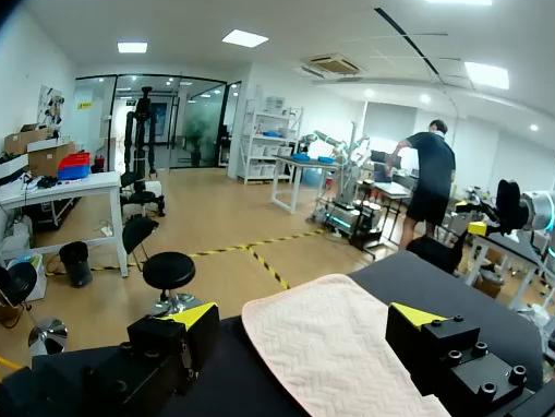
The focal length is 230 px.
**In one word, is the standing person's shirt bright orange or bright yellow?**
Neither

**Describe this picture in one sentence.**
A robot gripper's two black jaws with yellow tops are beside a pale pink cloth on a dark table, in a bright lab with tables, shelves, robotic equipment and a person standing in the background.

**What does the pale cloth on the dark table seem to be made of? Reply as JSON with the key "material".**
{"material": "fabric"}

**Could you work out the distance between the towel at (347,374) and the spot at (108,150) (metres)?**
5.10

